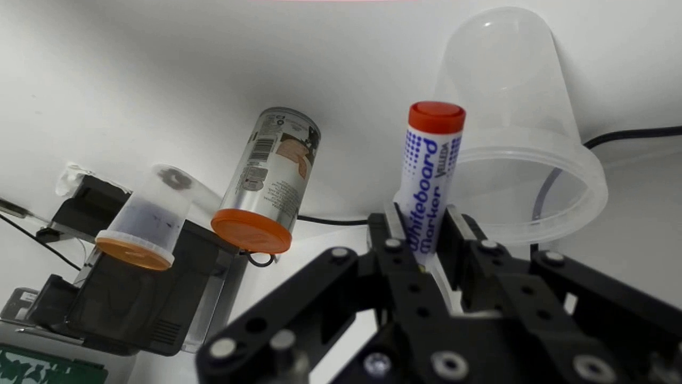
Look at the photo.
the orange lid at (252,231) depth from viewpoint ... 33.3 cm
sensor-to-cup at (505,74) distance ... 28.4 cm
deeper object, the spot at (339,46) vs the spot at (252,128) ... The spot at (252,128)
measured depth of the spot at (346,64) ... 31.4 cm
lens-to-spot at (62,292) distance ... 60.6 cm
